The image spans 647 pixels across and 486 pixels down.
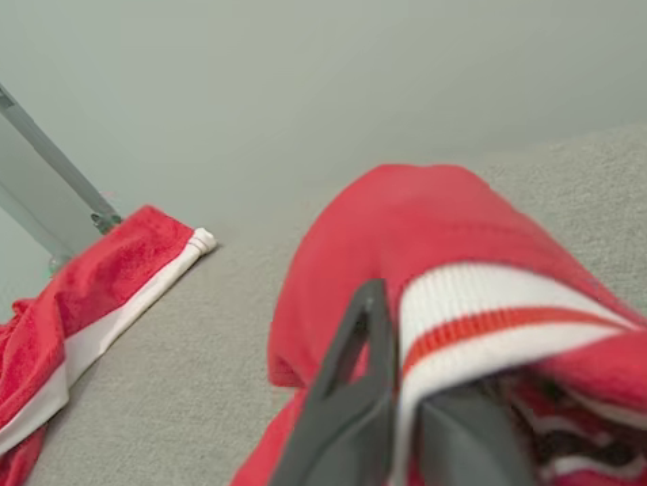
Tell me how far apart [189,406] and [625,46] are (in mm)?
497

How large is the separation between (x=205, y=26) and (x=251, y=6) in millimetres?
80

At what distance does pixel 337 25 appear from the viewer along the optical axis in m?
0.724

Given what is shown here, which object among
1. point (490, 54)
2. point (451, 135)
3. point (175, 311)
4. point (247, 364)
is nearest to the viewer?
point (247, 364)

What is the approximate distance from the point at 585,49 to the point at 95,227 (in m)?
0.898

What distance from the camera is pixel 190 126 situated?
0.956 metres

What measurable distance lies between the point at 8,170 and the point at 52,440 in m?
0.797

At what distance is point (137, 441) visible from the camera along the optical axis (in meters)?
0.368

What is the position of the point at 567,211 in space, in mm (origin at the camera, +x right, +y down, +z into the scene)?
(120, -15, 318)

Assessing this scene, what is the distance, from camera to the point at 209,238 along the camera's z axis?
521 millimetres

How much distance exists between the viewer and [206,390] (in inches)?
14.48

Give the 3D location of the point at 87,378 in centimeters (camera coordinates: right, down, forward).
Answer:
(-15.7, 9.1, 46.5)

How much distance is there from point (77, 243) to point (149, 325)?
770 mm

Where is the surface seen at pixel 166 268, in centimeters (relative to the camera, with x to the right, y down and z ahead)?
(-11.6, 1.9, 51.8)

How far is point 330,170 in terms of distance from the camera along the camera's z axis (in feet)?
2.887

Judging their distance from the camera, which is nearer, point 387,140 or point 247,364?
point 247,364

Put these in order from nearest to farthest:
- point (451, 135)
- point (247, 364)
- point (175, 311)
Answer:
1. point (247, 364)
2. point (175, 311)
3. point (451, 135)

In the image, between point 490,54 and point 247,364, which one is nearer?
point 247,364

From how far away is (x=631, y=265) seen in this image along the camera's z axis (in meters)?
0.265

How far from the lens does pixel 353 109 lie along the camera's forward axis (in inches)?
31.23

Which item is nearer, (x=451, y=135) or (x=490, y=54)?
(x=490, y=54)

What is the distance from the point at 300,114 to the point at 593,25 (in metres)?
0.371

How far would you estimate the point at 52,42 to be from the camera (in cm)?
95.8
